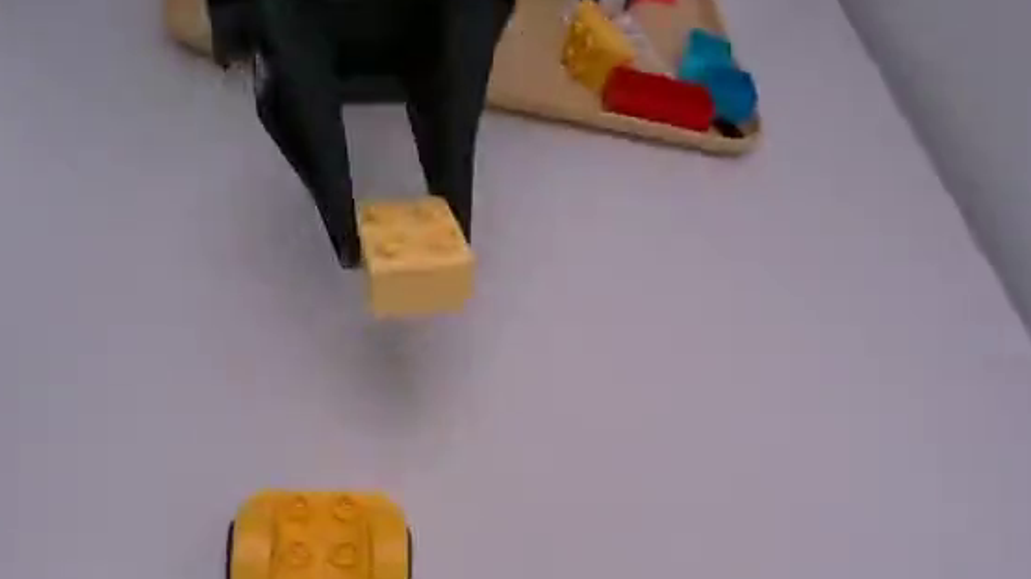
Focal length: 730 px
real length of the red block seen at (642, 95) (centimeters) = 7.0
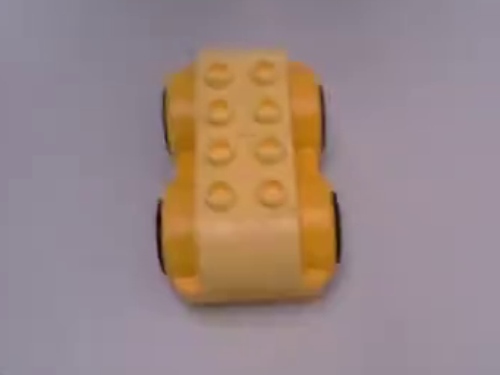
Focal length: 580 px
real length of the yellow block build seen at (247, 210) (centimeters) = 8.9
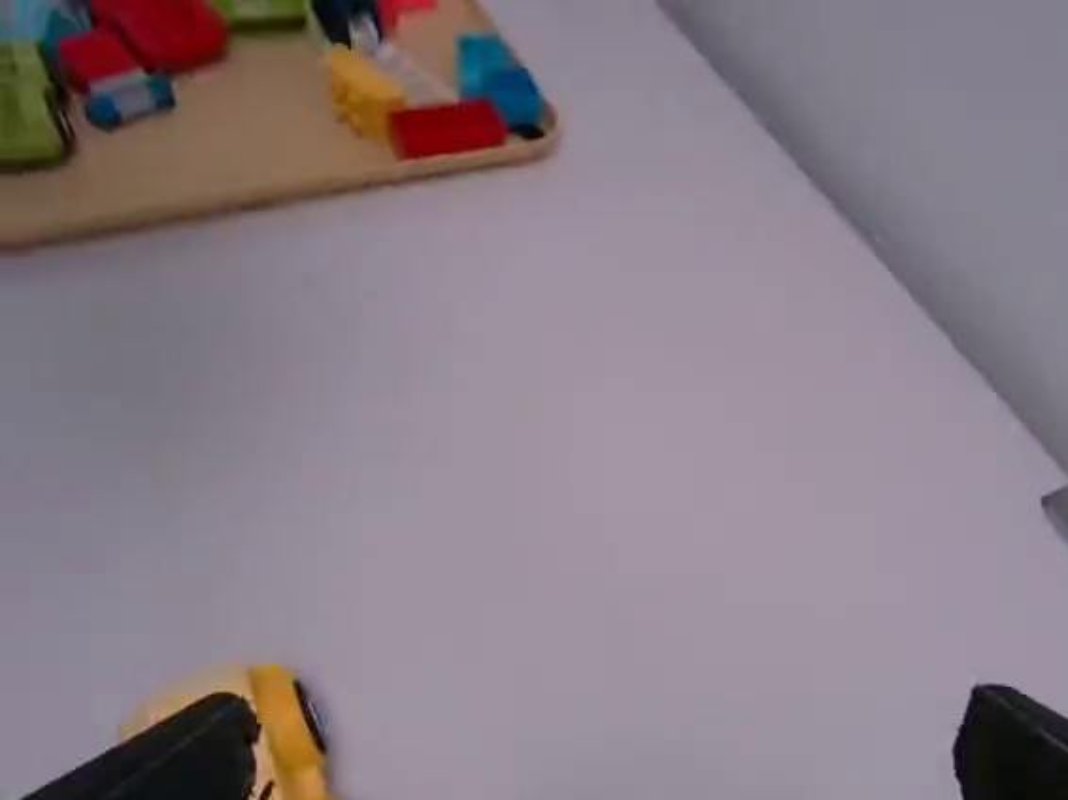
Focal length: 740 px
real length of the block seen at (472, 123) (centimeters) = 6.8
